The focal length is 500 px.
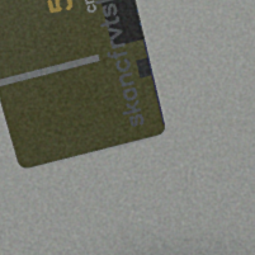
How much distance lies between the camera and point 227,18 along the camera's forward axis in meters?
0.172

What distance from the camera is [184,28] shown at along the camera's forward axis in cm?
17.2

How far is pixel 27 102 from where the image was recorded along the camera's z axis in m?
0.171

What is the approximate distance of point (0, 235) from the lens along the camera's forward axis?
0.591 feet

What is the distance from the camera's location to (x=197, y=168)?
0.182 metres
